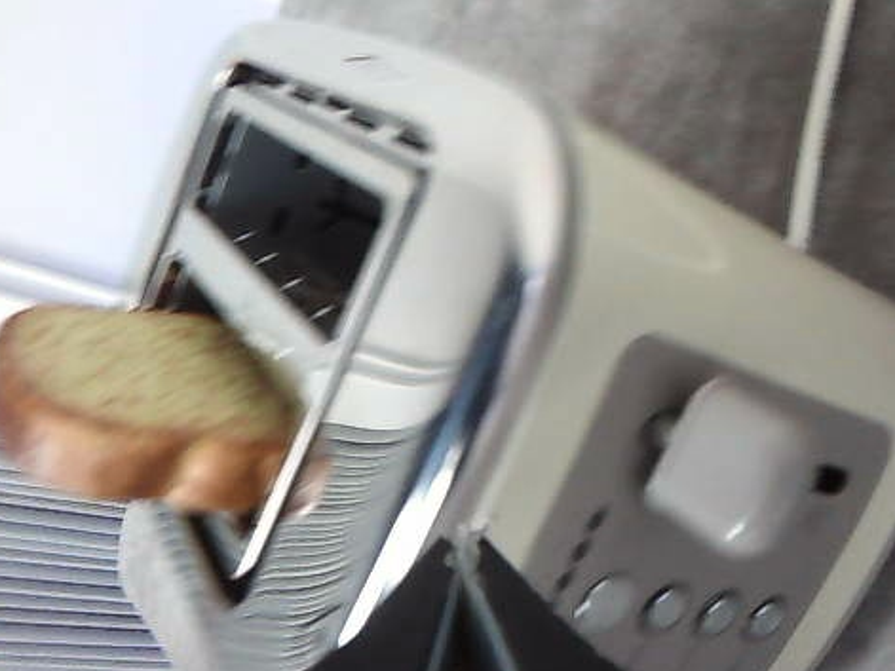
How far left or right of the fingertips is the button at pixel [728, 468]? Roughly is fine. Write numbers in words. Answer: five centimetres to the right
